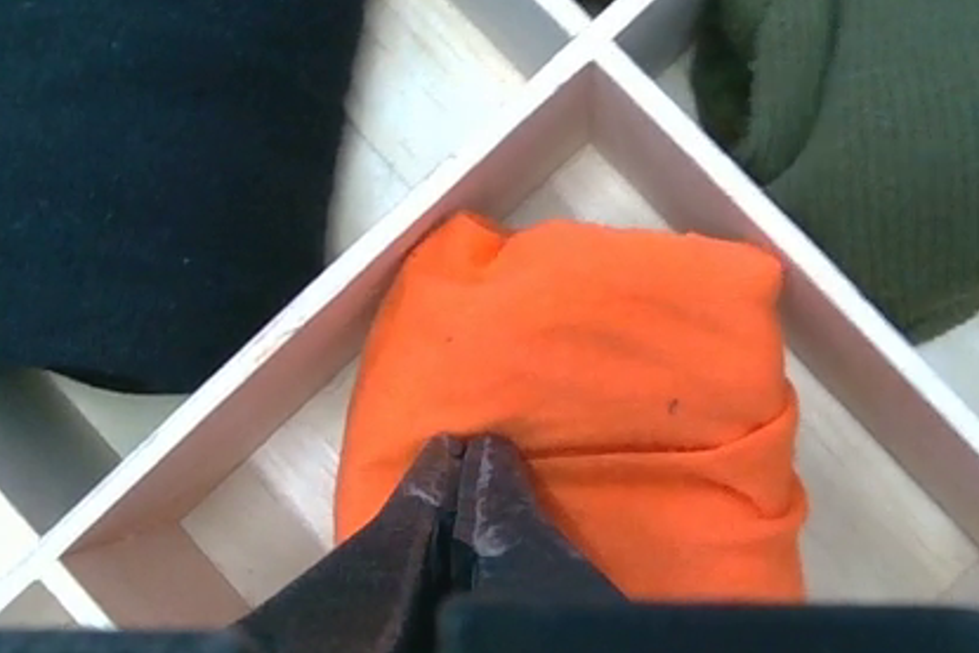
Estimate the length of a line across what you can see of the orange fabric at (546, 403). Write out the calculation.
Real size ≈ 6.2 cm
Opposite edges: (356, 383), (797, 430)
Apparent size = √((797 - 356)² + (430 - 383)²) = 443 px
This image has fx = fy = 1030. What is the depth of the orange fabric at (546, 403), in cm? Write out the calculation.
Depth = focal length × real size / apparent size = 1030 × 6.2 / 443 = 14.4 cm
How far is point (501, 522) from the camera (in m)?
0.106
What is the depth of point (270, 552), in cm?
18.7
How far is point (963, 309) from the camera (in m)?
0.166
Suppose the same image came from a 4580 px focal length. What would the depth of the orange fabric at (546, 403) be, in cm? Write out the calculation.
Depth = focal length × real size / apparent size = 4580 × 6.2 / 443 = 64.1 cm
